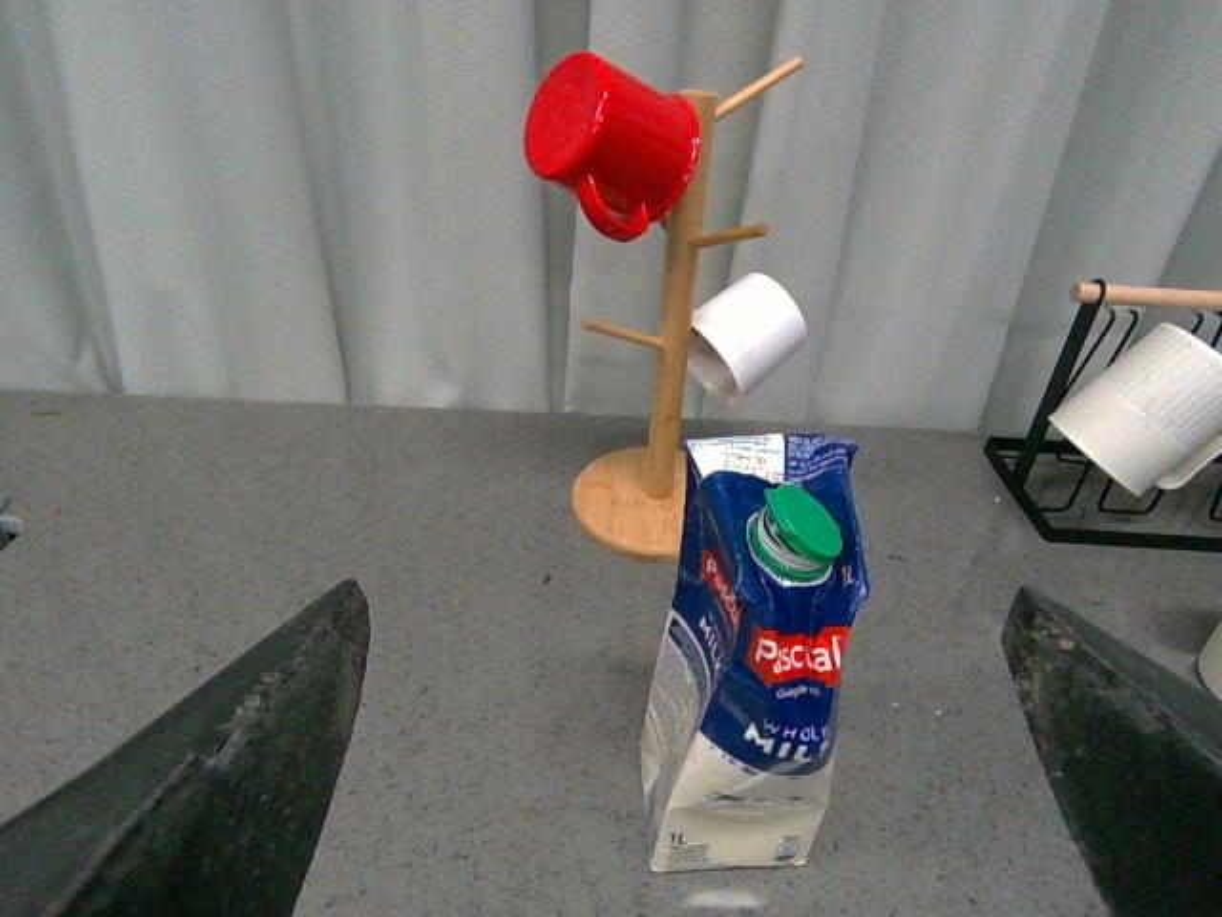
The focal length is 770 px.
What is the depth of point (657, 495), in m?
0.575
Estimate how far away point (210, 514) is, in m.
0.546
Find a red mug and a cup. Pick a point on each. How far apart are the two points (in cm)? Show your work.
Red mug: pixel (608, 138), depth ≈ 37.6 cm
Cup: pixel (1142, 421), depth ≈ 50.9 cm
Gap across the image ≈ 38.2 cm
Depth gap = 50.9 - 37.6 = 13.3 cm
Total distance = sqrt(gap across the image^2 + depth gap^2) = sqrt(38.2^2 + 13.3^2) = 40.4 cm
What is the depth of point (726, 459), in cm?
27.9
